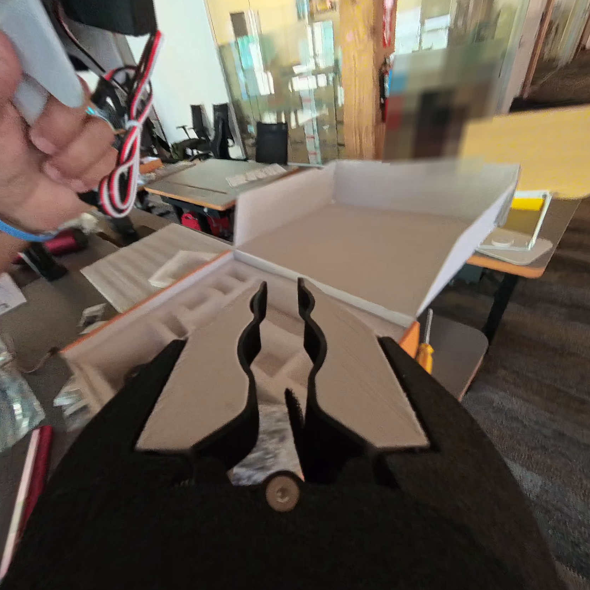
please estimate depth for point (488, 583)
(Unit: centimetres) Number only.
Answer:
4.0
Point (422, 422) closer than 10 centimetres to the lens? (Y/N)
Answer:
Y
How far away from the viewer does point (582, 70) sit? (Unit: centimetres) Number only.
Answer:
484.1
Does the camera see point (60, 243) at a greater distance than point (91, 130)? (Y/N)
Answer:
Y
